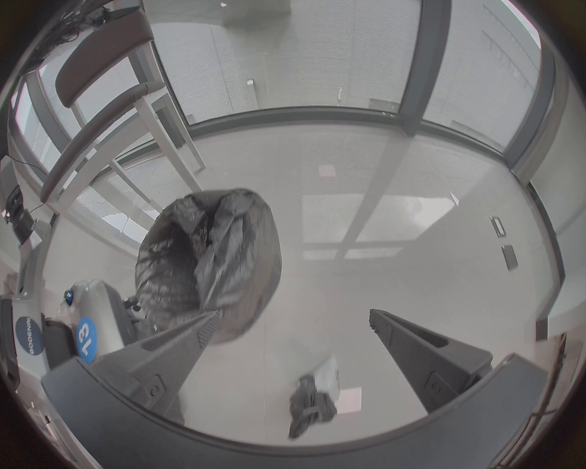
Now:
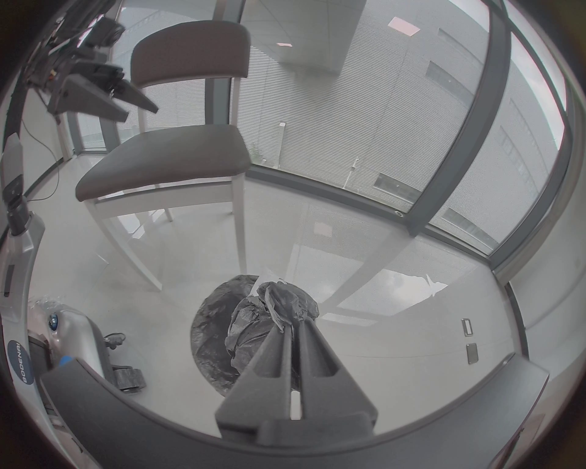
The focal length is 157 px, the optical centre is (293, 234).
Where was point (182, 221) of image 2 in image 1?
[157, 197]
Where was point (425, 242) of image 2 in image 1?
[427, 141]
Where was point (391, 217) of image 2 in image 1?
[382, 120]
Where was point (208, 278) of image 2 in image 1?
hidden
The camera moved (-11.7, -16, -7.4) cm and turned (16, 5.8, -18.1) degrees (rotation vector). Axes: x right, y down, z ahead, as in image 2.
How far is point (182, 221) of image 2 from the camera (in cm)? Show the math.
Match in image 1: (157, 197)
Lens distortion: too large to triangulate
Depth by eye: about 67.6 cm
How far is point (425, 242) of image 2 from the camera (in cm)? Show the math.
Match in image 1: (427, 141)
Lens distortion: too large to triangulate
Depth by eye: about 98.7 cm
